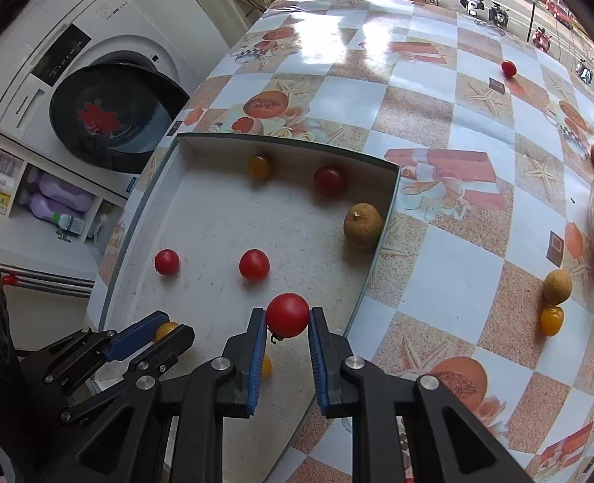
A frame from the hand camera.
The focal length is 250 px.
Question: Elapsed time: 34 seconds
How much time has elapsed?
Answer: 34 seconds

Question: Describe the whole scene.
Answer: A black gripper holds a red tomato over a shallow tray containing small red and yellow-orange items and a round brown one. The tray sits on a table with a checked cover printed with starfish, shells and candles. A white front-loading machine and a shelf with purple bottles are at the left.

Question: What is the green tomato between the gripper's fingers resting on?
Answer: The tomato between the fingers is red, not green, and it appears held above the tray.

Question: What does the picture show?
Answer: A black gripper holds a red tomato above a shallow tray on a table with a checked, patterned cover.

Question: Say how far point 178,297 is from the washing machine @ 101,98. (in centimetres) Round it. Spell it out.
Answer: Fifty-five centimetres.

